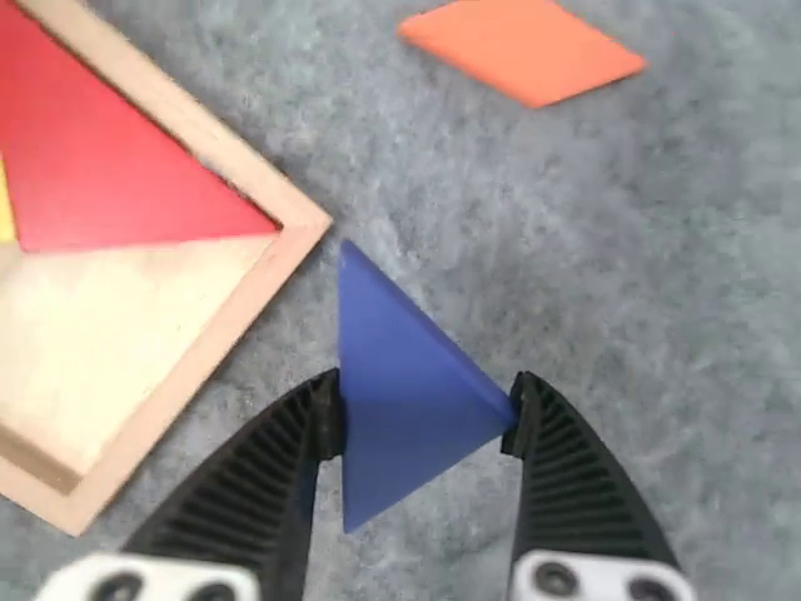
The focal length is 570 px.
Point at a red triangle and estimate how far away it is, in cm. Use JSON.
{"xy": [98, 180], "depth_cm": 15.9}
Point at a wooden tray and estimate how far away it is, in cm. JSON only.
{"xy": [84, 413], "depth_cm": 17.5}
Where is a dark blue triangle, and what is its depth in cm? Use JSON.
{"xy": [423, 407], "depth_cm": 11.9}
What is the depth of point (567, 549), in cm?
8.1
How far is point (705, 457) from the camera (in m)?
0.214
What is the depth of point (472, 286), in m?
0.191
